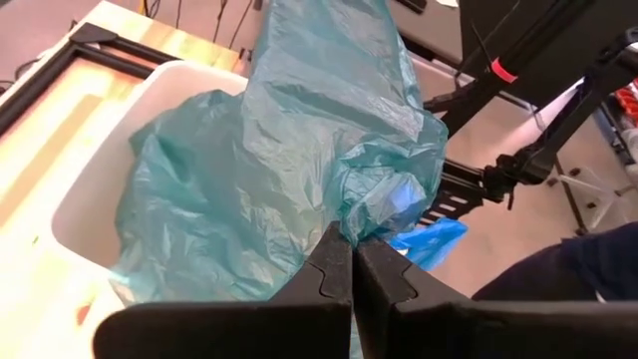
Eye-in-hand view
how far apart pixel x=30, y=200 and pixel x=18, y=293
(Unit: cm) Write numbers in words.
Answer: Thirteen centimetres
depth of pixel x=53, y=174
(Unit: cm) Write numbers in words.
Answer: Forty-nine centimetres
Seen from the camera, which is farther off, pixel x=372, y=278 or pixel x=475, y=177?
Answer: Pixel x=475, y=177
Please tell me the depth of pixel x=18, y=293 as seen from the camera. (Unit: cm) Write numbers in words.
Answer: Forty-one centimetres
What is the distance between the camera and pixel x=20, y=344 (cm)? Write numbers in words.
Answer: Thirty-eight centimetres
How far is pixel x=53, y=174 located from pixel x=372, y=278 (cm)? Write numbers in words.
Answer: Sixty centimetres
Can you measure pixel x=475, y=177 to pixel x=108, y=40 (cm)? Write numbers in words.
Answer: Ninety centimetres
